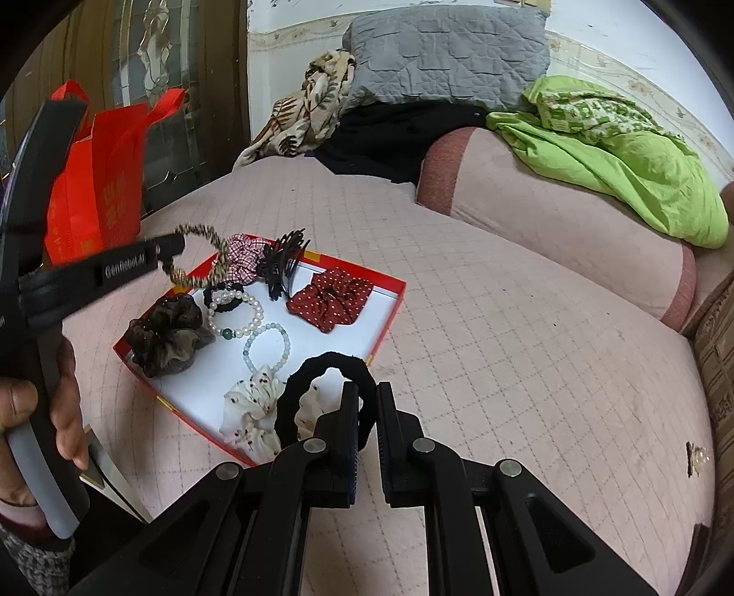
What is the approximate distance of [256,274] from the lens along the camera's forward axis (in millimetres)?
342

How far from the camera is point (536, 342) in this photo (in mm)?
325

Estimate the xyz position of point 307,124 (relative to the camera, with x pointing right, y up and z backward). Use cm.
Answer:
(-16.2, 56.9, -68.0)

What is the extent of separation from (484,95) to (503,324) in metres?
0.599

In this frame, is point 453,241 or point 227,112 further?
point 227,112

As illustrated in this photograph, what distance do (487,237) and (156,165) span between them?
111.3 centimetres

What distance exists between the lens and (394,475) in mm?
69

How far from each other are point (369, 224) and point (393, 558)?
496 mm

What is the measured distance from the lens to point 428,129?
557 mm

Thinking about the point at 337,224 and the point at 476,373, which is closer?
the point at 476,373

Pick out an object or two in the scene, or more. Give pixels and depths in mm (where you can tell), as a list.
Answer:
- brown scrunchie (169, 332): 241 mm
- checked scrunchie (242, 258): 341 mm
- small trinket (694, 456)
- dark red dotted scrunchie (330, 298): 300 mm
- white floral scrunchie (252, 407): 197 mm
- pearl bracelet (250, 302)

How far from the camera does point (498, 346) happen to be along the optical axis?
1.043 feet

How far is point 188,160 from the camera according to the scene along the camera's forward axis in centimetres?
83.4

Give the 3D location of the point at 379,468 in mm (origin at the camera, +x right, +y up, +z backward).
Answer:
(14, -128, -213)

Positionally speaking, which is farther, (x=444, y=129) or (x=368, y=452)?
(x=444, y=129)

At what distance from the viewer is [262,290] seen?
0.345 metres

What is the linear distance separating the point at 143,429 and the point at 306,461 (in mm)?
255

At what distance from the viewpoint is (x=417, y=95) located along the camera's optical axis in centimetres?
56.2
